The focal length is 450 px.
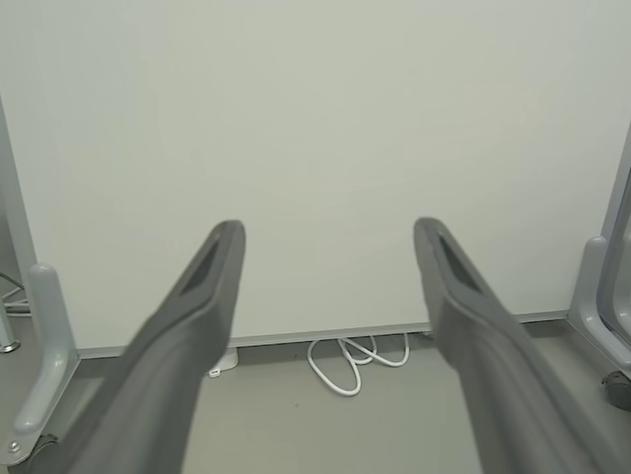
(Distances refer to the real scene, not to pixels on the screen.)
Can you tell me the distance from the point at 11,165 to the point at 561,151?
0.858m

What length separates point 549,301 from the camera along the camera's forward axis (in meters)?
0.861

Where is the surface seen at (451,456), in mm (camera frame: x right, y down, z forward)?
(208, 334, 696)

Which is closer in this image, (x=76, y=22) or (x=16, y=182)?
(x=76, y=22)

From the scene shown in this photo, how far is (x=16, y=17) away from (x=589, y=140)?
0.874 meters

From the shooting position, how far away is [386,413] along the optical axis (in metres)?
0.771

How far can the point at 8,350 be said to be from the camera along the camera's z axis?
93.7 centimetres

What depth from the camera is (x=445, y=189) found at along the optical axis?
28.81 inches

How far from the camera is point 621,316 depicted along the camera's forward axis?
863 millimetres

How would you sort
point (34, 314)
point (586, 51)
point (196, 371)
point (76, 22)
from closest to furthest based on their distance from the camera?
point (196, 371), point (76, 22), point (586, 51), point (34, 314)

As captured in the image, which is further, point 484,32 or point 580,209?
point 580,209

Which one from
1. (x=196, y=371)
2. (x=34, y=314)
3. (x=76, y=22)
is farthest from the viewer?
(x=34, y=314)

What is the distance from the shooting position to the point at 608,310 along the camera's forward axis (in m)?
0.876

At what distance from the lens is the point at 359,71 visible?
0.635 meters

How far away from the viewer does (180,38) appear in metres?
0.597

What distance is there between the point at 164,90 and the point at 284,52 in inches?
6.96

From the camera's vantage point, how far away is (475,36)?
2.051ft

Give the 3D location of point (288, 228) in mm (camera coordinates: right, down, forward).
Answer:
(-42, -15, 740)

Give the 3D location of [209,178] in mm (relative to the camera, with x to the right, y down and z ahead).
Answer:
(-161, -91, 690)

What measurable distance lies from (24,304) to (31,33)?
66.9 cm

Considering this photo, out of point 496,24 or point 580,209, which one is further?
point 580,209

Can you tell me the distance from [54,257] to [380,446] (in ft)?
1.941

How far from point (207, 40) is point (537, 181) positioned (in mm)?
574
